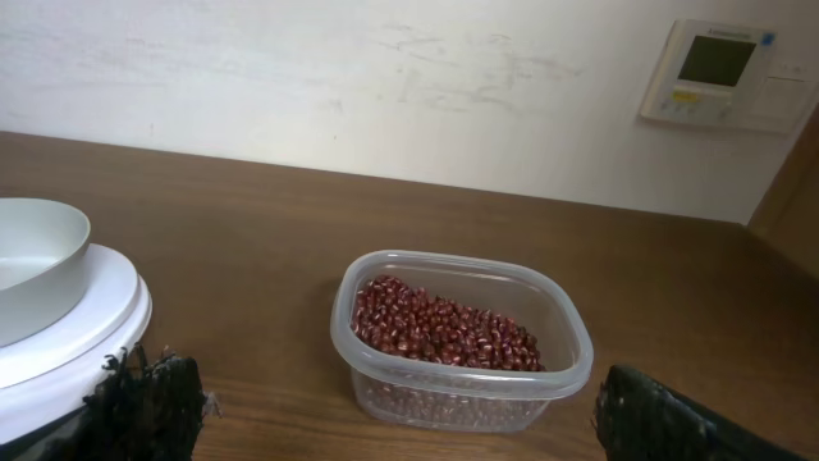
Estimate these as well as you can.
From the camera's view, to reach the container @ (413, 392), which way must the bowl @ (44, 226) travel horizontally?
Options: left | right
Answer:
right
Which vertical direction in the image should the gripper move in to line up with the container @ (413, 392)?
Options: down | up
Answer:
down
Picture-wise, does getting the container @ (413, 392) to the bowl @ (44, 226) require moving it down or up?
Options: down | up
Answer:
up
